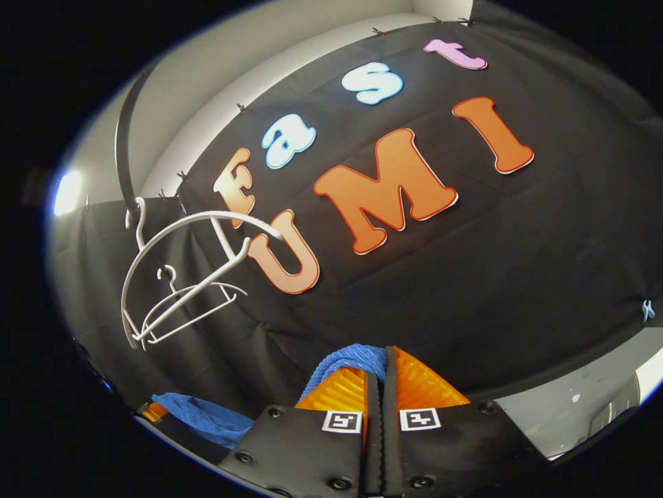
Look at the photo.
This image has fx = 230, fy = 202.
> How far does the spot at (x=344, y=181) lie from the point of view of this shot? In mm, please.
688 mm
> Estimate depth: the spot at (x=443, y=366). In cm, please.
68.7 cm
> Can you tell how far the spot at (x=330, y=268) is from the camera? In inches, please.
30.0 in
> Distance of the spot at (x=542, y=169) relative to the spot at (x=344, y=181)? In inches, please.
25.7 in
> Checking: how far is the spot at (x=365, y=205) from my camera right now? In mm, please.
669 mm
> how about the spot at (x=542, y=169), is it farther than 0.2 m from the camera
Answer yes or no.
yes
